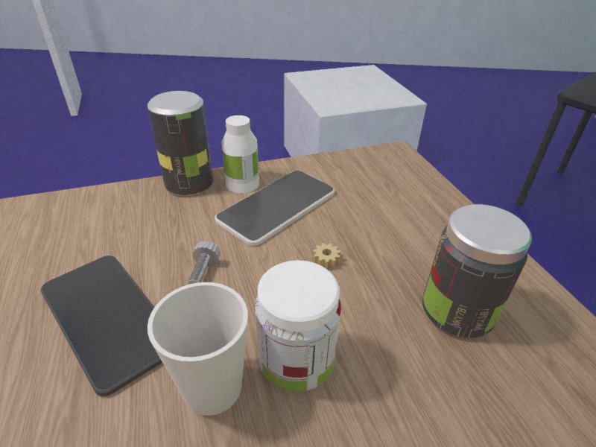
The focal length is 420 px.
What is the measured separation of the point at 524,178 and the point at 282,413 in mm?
1872

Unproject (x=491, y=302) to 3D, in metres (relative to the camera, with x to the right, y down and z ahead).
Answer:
(0.164, 0.067, 0.358)

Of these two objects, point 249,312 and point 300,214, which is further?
point 300,214

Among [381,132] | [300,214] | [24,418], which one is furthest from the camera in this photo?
[381,132]

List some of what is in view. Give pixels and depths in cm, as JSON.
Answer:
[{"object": "can", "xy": [182, 141], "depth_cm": 51.2}, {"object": "phone", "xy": [103, 322], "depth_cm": 39.1}, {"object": "bolt", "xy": [203, 259], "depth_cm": 44.3}, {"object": "gear", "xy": [326, 255], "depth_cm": 46.0}]

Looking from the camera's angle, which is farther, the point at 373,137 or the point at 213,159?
the point at 213,159

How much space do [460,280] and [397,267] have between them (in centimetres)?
11.7

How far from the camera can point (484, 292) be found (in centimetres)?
35.0

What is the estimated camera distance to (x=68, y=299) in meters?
0.412

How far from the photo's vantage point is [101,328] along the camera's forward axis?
0.386 metres

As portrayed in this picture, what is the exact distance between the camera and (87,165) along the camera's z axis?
1.889m

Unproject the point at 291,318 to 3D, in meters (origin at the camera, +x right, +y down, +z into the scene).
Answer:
(-0.004, 0.066, 0.292)

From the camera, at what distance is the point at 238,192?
1.880 ft

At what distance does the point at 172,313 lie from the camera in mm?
317

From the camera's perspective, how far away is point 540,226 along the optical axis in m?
1.606

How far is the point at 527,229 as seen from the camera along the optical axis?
347 mm

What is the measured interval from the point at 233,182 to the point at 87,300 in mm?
234

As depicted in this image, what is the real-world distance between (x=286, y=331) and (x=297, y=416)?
0.081m
